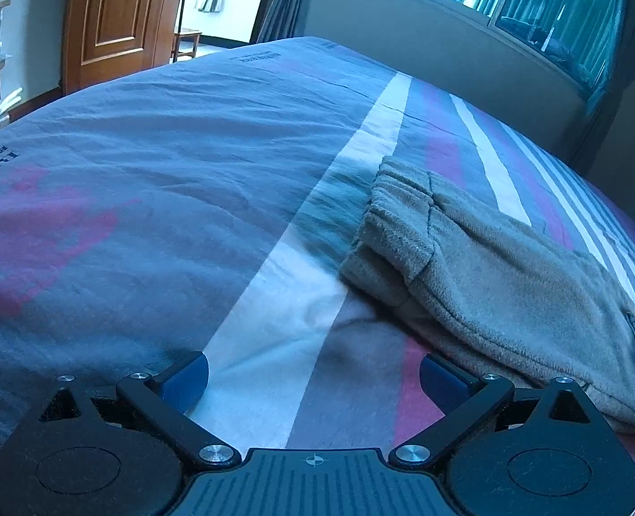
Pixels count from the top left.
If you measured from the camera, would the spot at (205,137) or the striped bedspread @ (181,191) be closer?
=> The striped bedspread @ (181,191).
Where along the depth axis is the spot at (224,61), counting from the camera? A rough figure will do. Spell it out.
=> Forty-six centimetres.
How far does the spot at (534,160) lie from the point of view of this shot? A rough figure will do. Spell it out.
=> Sixty-nine centimetres.
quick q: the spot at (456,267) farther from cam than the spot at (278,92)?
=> No.
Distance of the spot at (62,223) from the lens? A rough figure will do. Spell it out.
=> Fifteen centimetres.
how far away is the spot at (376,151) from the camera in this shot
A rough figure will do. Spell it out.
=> Thirty-four centimetres.
